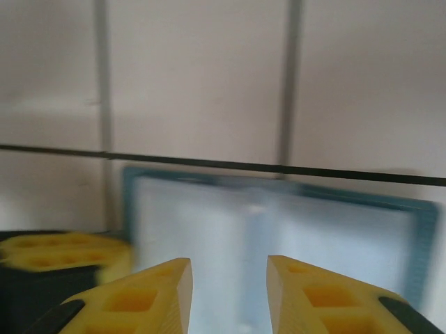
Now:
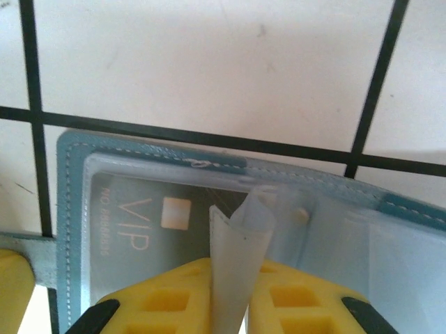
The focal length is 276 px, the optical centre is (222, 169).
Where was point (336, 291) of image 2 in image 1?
on the gripper
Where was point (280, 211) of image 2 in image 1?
[236, 203]
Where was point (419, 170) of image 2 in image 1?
[328, 175]
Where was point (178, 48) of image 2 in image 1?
[174, 114]
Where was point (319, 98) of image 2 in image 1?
[254, 134]
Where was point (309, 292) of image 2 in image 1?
on the gripper
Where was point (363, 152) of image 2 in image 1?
[287, 165]
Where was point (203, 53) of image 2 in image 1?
[187, 116]
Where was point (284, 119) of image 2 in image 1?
[235, 147]
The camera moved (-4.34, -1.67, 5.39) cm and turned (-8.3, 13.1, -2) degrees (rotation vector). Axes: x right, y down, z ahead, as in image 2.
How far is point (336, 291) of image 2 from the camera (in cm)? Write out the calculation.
Same point in image 1: it moves with the camera, so can't triangulate
Depth: about 6.5 cm
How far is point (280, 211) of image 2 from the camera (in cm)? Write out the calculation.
Same point in image 1: (236, 203)
Lens distortion: small
With the camera's turn undone = (236, 203) rotated by (8.3, -13.1, 2) degrees = (172, 162)
Disparity in x = 172 - 280 = -108 px
Pixels from centre = 172 - 222 = -50 px
Depth = (focal length * move right - pixels from centre * move ahead) / disparity = (276 * (-4.34) - (-50) * 5.39) / (-108) = (-1197.84 - (-269.5)) / (-108) = -928.34 / (-108) = 8.6 cm
